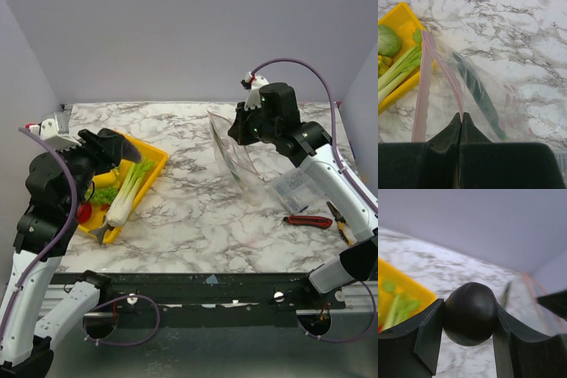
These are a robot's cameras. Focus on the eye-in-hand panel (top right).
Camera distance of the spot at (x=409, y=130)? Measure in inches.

around 18.7in

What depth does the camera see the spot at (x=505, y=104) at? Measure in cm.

around 43.1cm

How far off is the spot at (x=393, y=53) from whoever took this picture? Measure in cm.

around 48.7cm

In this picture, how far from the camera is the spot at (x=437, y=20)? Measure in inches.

around 20.4in

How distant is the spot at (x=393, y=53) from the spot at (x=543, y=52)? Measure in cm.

around 45.5cm

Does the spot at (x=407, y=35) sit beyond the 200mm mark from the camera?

yes

